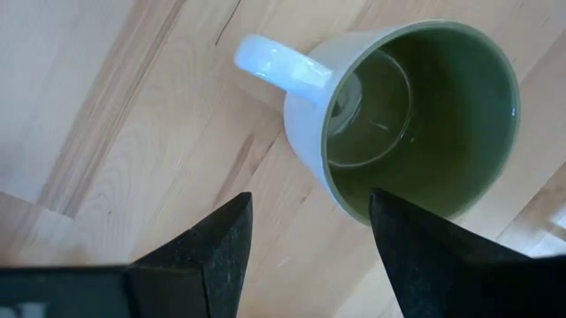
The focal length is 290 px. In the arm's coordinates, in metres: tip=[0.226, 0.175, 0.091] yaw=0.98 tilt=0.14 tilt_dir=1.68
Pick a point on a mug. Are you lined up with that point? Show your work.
Mug: pixel (401, 109)
Going straight down, the gripper lands at: (280, 146)
Gap right in the image ≈ 0.087 m
Gap up in the image ≈ 0.027 m
Image right, in the arm's axes = (cos(yaw), sin(yaw)) = (cos(0.98), sin(0.98)) = (0.557, 0.830)
Image up, in the arm's axes = (-sin(yaw), cos(yaw)) = (-0.830, 0.557)
Move = gap right × image right + gap up × image up = 0.087 × (0.557, 0.830) + 0.027 × (-0.830, 0.557) = (0.026, 0.087) m
Target = tip + move = (0.226, 0.175) + (0.026, 0.087) = (0.252, 0.262) m
Distance to move = √(0.026² + 0.087²) = 0.091 m
Lined up (within 0.02 m)? 0.091 ≥ 0.02, so no
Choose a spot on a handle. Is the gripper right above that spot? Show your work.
Handle: pixel (263, 57)
Going straight down, the gripper lands at: (280, 146)
Gap right in the image ≈ -0.014 m
Gap up in the image ≈ 0.055 m
Image right, in the arm's axes = (cos(yaw), sin(yaw)) = (cos(0.98), sin(0.98)) = (0.557, 0.830)
Image up, in the arm's axes = (-sin(yaw), cos(yaw)) = (-0.830, 0.557)
Move = gap right × image right + gap up × image up = -0.014 × (0.557, 0.830) + 0.055 × (-0.830, 0.557) = (-0.053, 0.019) m
Target = tip + move = (0.226, 0.175) + (-0.053, 0.019) = (0.173, 0.194) m
Distance to move = √((-0.053)² + 0.019²) = 0.056 m
Lined up (within 0.02 m)? 0.056 ≥ 0.02, so no
